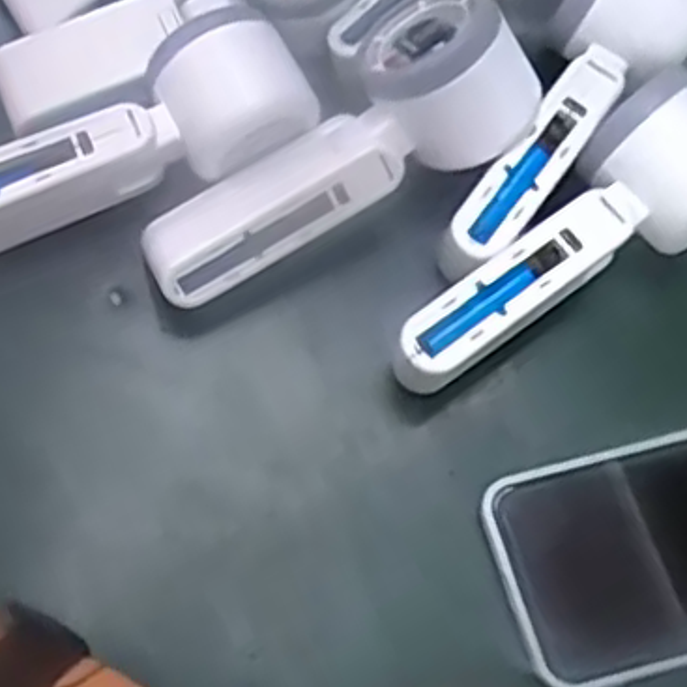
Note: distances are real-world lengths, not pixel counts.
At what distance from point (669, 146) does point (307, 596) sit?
213mm

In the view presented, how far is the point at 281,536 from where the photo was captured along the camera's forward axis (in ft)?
1.31

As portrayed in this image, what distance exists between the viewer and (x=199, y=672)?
1.253 feet

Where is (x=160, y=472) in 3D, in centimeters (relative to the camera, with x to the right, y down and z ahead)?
(-7.0, 4.8, 40.2)

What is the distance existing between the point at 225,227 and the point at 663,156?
0.551 feet

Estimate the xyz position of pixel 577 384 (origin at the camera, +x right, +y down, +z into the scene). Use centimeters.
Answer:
(8.9, 1.4, 41.9)

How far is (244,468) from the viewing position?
0.41 meters

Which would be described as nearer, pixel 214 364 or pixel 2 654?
pixel 2 654

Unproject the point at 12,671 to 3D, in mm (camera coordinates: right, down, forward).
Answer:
(-94, 92, 304)

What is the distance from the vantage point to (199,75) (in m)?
0.40

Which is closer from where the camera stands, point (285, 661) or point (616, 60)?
point (285, 661)

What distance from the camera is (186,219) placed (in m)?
0.40

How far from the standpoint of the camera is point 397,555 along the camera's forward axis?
0.40 meters

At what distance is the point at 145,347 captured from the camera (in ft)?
1.36

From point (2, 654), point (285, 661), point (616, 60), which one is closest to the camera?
point (2, 654)

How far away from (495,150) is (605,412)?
10.7cm

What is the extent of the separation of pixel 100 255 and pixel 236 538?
0.396 feet

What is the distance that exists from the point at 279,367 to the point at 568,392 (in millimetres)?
111

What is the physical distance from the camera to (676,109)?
0.40 meters

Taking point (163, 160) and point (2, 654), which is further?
point (163, 160)

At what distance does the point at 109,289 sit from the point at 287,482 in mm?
102

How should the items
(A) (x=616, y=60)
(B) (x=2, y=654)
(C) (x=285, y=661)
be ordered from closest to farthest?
(B) (x=2, y=654), (C) (x=285, y=661), (A) (x=616, y=60)

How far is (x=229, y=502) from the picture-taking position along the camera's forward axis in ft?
1.32
